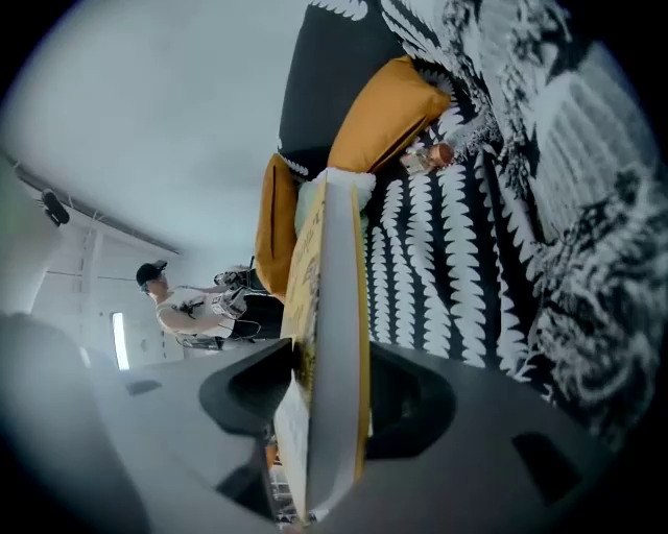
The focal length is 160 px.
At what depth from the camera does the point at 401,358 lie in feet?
0.208

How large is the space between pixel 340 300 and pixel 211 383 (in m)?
0.072

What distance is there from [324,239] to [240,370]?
0.276 ft

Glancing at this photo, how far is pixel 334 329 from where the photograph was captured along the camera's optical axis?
0.079m

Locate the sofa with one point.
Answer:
(459, 261)

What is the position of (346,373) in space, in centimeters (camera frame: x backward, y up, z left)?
(-6.9, -5.3, -0.8)

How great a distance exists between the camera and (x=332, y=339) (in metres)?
0.076

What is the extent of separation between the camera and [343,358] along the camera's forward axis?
73 mm

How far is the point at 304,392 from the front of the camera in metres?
0.068

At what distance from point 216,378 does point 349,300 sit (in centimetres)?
7.4

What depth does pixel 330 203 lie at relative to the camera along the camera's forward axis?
0.113 meters

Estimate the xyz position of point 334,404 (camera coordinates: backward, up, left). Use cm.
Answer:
(-6.0, -6.5, -0.2)

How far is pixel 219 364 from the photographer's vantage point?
51mm

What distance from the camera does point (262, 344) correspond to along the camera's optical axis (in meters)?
0.078
